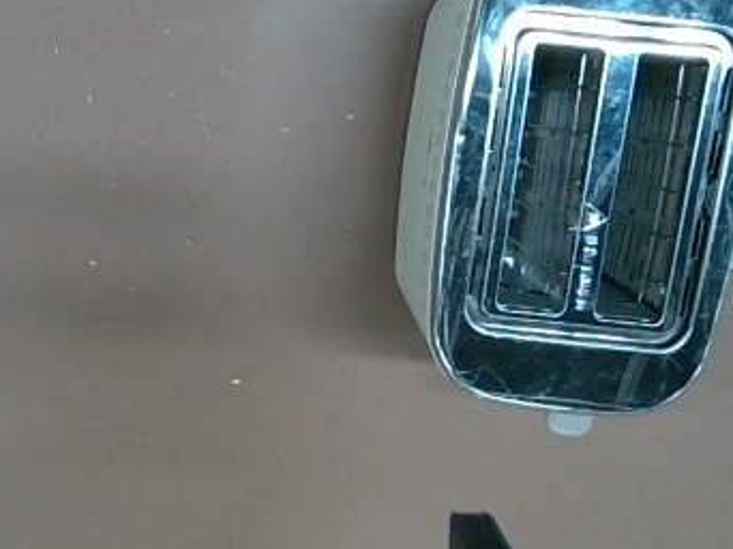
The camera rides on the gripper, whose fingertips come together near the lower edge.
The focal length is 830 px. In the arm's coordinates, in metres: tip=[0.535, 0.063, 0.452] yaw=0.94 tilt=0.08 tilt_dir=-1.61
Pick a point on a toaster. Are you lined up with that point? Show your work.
Toaster: at (596, 226)
Going straight down, the gripper lands at: (280, 211)
Offset right in the picture ~ 0.169 m
Offset up in the picture ~ 0.016 m
Picture right, in the arm's axes = (cos(yaw), sin(yaw)) = (cos(0.94), sin(0.94)) = (0.590, 0.808)
Picture up, in the arm's axes = (-sin(yaw), cos(yaw)) = (-0.808, 0.590)
Move = offset right * picture right + offset up * picture up = 0.169 * (0.590, 0.808) + 0.016 * (-0.808, 0.590) = (0.087, 0.146) m
New position = tip + move = (0.535, 0.063) + (0.087, 0.146) = (0.622, 0.209) m
Distance to move = sqrt(0.087**2 + 0.146**2) = 0.170 m
Lined up (within 0.02 m)? 0.170 >= 0.02, so no
